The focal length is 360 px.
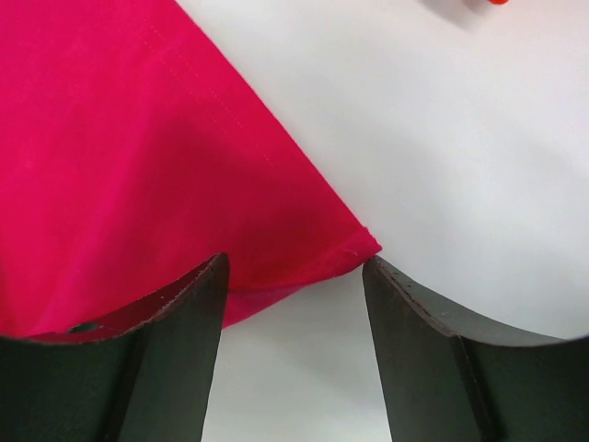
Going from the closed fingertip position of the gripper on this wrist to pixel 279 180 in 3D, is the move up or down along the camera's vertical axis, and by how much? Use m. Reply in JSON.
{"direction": "up", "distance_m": 0.035}

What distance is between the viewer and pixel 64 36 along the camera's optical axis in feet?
0.527

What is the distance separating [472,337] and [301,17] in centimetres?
14.6

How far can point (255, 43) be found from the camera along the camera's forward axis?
159mm

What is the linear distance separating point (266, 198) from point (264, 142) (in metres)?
0.024

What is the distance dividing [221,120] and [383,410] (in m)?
0.152

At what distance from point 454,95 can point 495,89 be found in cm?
1.7

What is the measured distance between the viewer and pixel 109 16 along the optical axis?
0.157m

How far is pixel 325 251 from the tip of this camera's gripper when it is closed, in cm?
1.5

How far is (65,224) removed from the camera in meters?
0.168

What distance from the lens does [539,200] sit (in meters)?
0.155

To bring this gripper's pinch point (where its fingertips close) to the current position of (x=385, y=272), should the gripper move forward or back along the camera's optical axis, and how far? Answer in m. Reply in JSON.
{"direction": "back", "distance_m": 0.027}

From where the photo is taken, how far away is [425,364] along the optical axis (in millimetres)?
78

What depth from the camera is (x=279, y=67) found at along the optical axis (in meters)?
0.159

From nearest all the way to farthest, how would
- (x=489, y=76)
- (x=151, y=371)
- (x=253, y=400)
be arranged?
(x=151, y=371) < (x=489, y=76) < (x=253, y=400)

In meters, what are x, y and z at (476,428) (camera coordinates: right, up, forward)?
(0.031, -0.036, 0.062)

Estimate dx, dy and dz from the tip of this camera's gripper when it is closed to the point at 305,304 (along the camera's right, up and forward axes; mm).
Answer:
(4, -21, 18)

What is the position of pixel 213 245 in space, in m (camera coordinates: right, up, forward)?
(-0.038, -0.010, 0.160)

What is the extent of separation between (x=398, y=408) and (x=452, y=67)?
0.135m

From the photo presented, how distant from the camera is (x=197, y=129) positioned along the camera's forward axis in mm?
157

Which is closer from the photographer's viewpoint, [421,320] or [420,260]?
[421,320]

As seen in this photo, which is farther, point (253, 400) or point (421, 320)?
point (253, 400)

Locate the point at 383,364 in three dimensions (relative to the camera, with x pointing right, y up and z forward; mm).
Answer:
(28, -46, 118)

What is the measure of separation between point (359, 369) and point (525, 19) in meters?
0.169

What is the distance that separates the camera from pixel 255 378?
173 millimetres

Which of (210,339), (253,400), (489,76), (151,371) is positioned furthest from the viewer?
(253,400)
